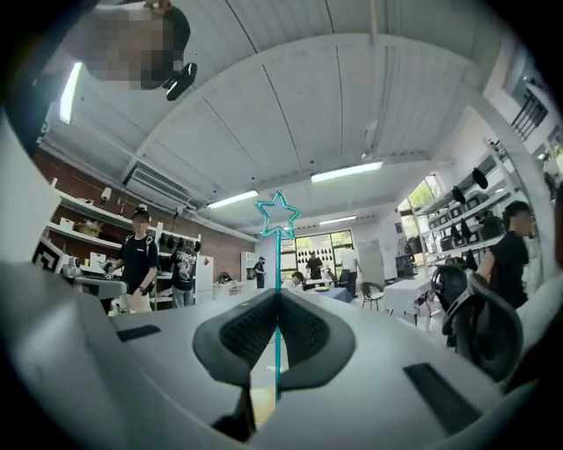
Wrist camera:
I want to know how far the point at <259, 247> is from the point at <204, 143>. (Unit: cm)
520.7
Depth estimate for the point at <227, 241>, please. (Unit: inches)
190.9
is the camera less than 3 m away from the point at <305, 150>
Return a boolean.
true
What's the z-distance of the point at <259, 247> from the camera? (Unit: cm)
632.0
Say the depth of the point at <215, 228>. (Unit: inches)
162.2
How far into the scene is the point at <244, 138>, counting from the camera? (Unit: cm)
173.3
